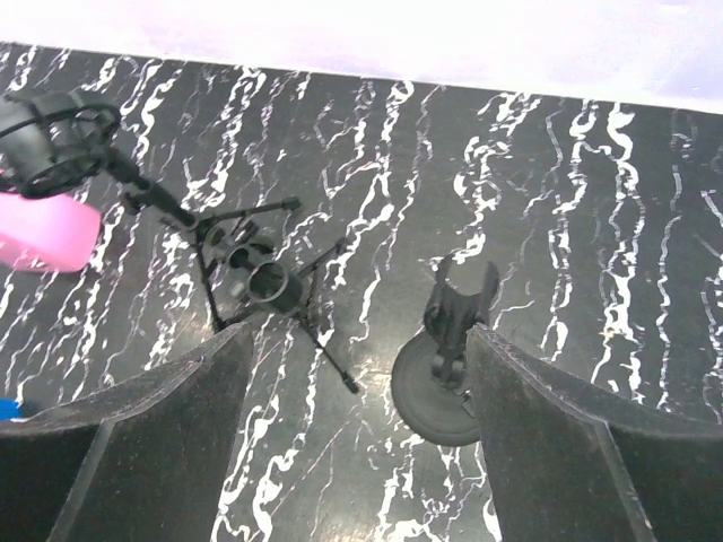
1. Find the distance between the point at <410, 513> and the camera. No need to be exact. Write numbers in words.
Four hundred eleven millimetres.
2. Depth reading at the point at <550, 508>? No need to be exact. Write numbers in words.
Eighty-two millimetres.
3. The point at <17, 302> vs the point at <25, 41>, which is nearer the lens?
The point at <17, 302>.
4. At what distance from the camera does the point at <36, 408> appear? No need to be exact. Write numbers in words.
Five hundred ten millimetres.
5. how far is the point at <556, 169> from the point at <410, 513> in real life
No need to be exact. Write numbers in words.
Three hundred eighty-nine millimetres.
6. Determine whether the point at <556, 169> is positioned at a distance of less than 1000 millimetres from the camera.
Yes.
